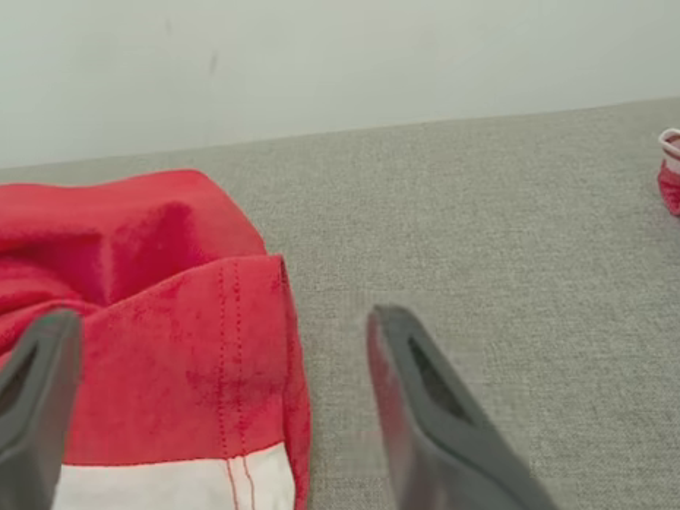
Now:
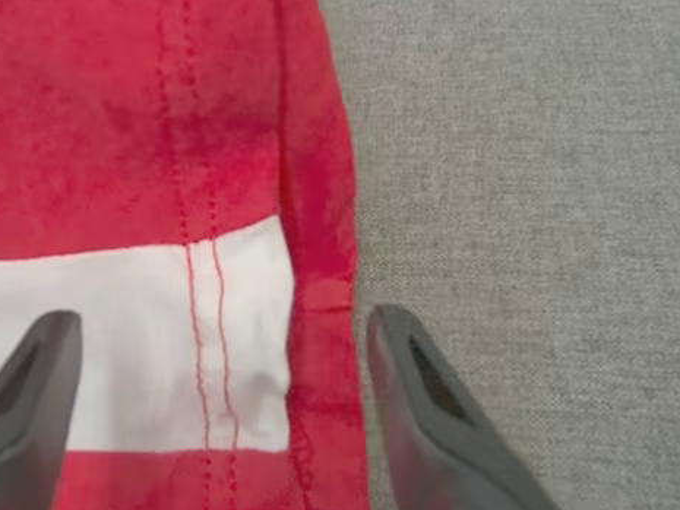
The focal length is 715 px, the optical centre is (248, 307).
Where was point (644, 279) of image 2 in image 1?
hidden
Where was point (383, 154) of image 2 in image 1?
[318, 403]
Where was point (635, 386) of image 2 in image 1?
out of view
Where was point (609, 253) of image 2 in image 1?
hidden
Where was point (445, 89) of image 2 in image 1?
[358, 357]
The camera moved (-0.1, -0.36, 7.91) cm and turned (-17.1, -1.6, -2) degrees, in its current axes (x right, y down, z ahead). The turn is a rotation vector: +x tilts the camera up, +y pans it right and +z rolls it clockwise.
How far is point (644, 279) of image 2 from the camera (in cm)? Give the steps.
In image 1: hidden, so can't triangulate
Depth by eye ~ 14.5 cm
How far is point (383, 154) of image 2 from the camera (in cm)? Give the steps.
In image 1: (318, 403)
Lens distortion: small
Without the rotation = (318, 403) rotated by (17.1, 1.6, 2) degrees = (339, 191)
Parallax in x = 339 - 383 = -44 px
Pixels from centre = 339 - 248 = 91 px
Depth = (focal length * move right - pixels from centre * move ahead) / parallax = (715 * (-0.1) - 91 * 7.91) / (-44) = (-71.5 - 719.81) / (-44) = -791.31 / (-44) = 18.0 cm
